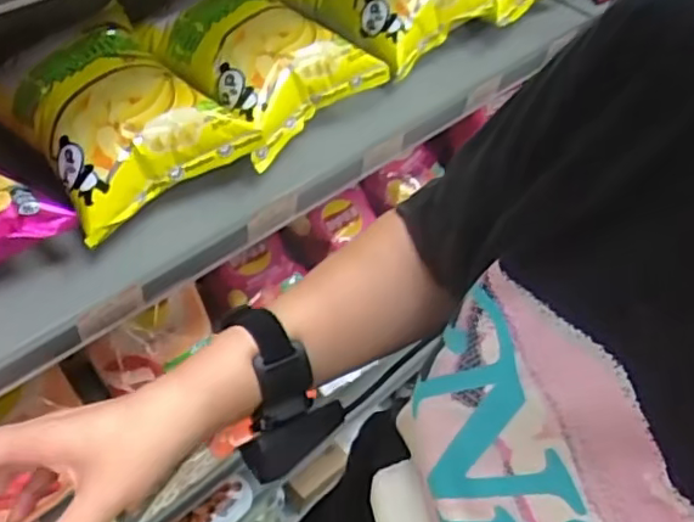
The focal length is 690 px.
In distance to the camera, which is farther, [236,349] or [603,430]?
[236,349]

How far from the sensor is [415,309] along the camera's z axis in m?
0.473

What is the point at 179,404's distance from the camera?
1.326 ft

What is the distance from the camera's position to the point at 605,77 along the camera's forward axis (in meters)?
0.272

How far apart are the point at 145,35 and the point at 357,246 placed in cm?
34.3

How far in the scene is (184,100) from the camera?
563 mm

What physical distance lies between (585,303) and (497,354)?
0.053 meters

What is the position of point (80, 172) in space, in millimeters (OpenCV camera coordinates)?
(-206, -69, 528)

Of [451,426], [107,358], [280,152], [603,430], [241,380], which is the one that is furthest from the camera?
[107,358]

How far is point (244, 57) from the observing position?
1.992 feet

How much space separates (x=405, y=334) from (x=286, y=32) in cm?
32.0

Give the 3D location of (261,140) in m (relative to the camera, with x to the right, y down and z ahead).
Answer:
(-0.074, -0.104, 0.595)

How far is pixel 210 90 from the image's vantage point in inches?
24.31

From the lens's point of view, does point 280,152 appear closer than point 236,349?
No

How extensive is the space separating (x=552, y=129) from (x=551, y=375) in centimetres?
10.5

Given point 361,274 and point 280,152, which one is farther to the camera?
point 280,152

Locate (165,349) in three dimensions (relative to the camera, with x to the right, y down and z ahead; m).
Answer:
(-0.187, 0.091, 0.709)

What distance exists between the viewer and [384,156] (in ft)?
2.272

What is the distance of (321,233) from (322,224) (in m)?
0.011

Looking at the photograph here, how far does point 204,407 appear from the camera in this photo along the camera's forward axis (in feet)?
1.346

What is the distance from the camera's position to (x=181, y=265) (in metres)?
0.561

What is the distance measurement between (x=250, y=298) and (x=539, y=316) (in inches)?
21.48

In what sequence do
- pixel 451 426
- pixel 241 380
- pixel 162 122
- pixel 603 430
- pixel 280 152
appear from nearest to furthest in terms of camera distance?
pixel 603 430, pixel 451 426, pixel 241 380, pixel 162 122, pixel 280 152
